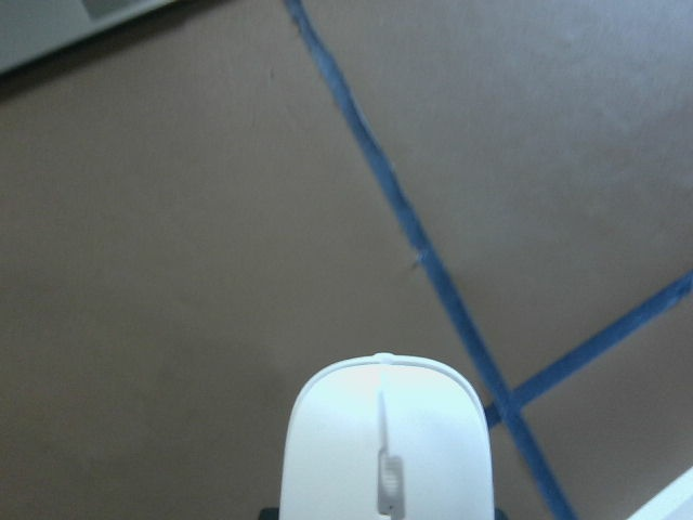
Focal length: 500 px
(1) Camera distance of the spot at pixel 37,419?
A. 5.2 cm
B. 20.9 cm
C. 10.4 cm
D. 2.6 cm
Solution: B
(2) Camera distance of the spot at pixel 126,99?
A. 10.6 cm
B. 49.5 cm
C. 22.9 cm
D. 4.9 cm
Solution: C
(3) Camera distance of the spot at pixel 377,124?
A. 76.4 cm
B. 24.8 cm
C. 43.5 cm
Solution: B
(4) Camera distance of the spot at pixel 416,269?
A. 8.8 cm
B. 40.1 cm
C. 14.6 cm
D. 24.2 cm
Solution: D
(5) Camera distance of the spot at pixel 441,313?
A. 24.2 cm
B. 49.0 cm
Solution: A
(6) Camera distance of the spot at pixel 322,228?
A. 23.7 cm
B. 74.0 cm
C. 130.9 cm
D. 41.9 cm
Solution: A
